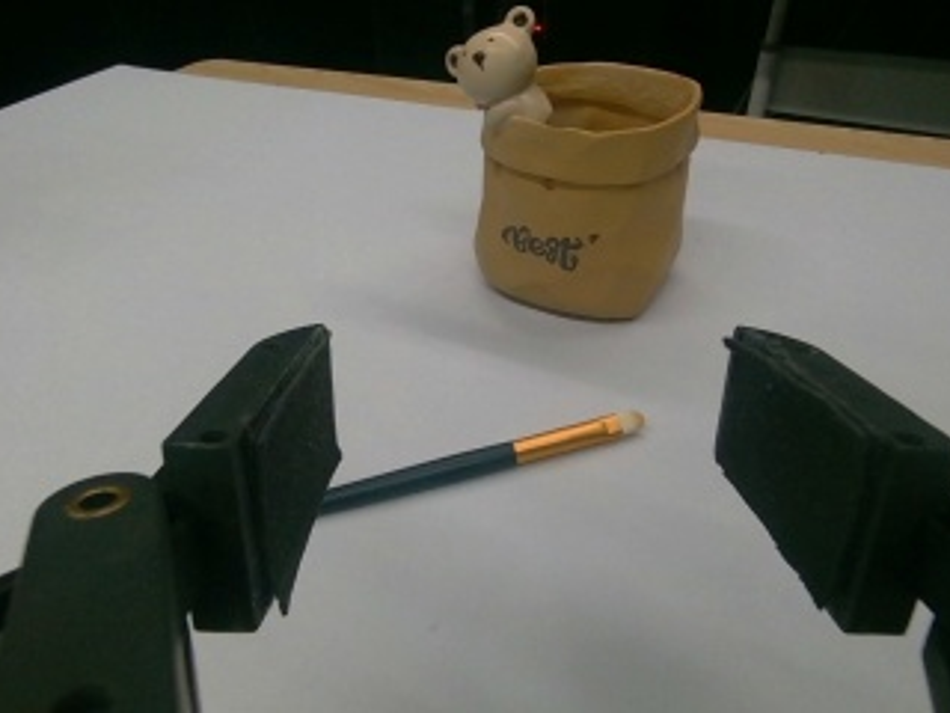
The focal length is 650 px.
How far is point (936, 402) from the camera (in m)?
0.211
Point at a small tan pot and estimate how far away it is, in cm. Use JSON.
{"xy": [586, 173], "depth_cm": 21.5}
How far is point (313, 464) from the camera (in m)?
0.092
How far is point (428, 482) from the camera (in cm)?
19.8
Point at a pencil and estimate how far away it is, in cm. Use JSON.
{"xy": [559, 441], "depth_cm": 20.3}
